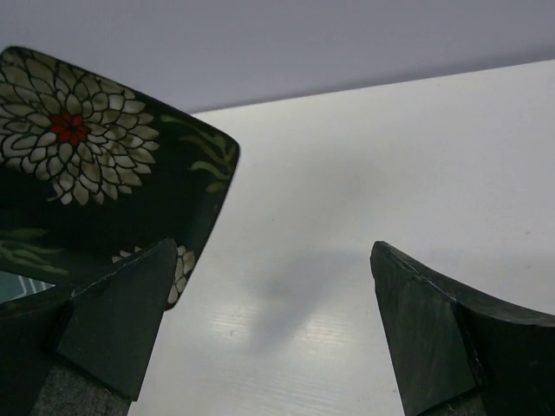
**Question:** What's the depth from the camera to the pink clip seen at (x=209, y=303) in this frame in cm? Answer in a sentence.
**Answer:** I don't see the pink clip anywhere in the frame.

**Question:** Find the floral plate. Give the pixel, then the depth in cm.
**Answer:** (x=87, y=164), 29.1 cm

